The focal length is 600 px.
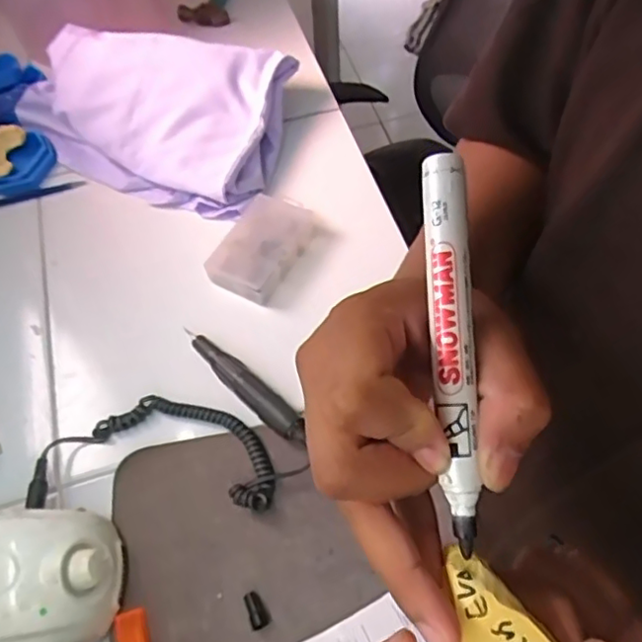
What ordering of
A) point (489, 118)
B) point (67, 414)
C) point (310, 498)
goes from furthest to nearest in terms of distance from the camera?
point (67, 414)
point (310, 498)
point (489, 118)

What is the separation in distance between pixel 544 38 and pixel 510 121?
52 mm

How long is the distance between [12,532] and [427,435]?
15.94 inches

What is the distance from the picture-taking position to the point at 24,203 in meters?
0.742

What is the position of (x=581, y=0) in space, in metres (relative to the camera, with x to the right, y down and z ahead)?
(0.119, -0.146, 0.263)

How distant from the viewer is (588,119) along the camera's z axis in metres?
0.262

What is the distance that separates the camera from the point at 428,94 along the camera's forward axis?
45.39 inches

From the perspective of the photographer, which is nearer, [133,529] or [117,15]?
[133,529]

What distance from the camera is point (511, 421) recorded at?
19.4 centimetres

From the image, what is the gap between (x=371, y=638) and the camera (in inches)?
18.69

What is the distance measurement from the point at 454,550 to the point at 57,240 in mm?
675

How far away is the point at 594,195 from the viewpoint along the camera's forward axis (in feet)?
0.841

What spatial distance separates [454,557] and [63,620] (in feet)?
1.206

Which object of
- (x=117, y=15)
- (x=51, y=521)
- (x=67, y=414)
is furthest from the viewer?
(x=117, y=15)

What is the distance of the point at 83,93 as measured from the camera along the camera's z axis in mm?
724

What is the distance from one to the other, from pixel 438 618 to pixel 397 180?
44.67 inches

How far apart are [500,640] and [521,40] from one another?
286 mm

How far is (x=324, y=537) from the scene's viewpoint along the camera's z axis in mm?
525

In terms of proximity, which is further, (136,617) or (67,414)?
(67,414)

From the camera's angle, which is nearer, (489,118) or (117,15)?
(489,118)

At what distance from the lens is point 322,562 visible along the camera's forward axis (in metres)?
0.517

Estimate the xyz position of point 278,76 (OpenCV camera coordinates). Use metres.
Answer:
(-0.054, -0.309, 0.741)

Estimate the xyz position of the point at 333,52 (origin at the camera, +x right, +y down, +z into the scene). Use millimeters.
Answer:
(29, -619, 1348)
